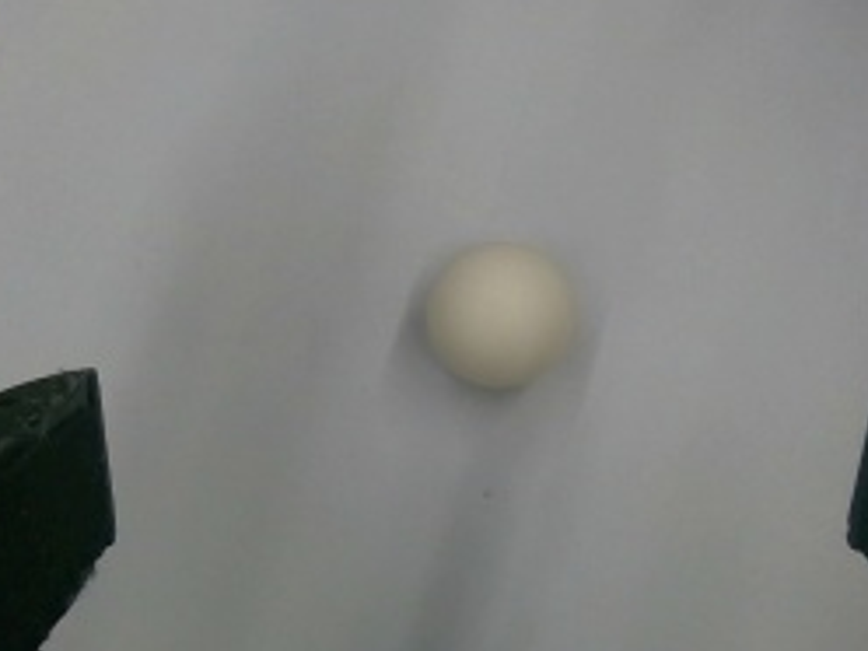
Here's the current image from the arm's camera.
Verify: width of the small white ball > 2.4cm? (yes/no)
Yes.

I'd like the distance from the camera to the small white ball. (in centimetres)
Roughly 20cm.

